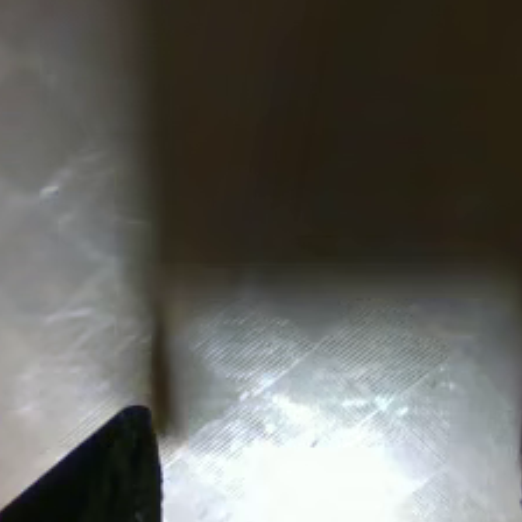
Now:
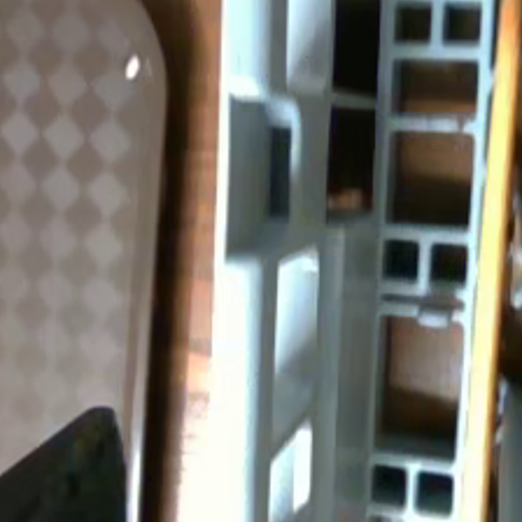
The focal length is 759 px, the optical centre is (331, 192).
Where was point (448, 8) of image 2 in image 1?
out of view
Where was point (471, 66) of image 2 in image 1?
out of view
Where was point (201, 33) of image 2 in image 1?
out of view
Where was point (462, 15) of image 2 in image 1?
out of view
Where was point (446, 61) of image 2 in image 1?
out of view
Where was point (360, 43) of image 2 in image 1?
out of view
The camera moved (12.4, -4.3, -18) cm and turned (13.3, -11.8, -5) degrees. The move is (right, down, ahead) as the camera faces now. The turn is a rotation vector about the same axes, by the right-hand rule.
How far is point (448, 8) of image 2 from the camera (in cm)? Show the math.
Match in image 1: out of view, so can't triangulate
Estimated depth ≈ 21.0 cm
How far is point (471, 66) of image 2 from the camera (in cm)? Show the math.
Match in image 1: out of view, so can't triangulate
Estimated depth ≈ 21.2 cm
